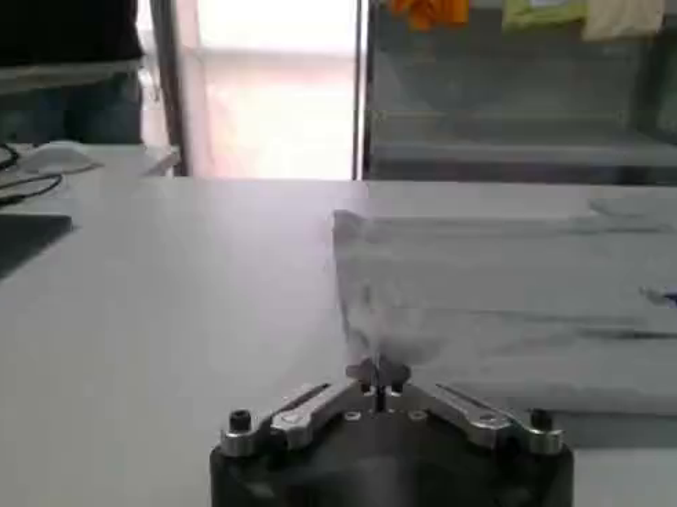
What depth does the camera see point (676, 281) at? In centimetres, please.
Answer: Approx. 39 centimeters
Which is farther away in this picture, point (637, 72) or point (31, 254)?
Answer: Point (637, 72)
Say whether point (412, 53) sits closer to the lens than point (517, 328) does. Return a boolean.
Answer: False
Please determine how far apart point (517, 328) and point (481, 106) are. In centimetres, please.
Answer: Approx. 133 centimeters
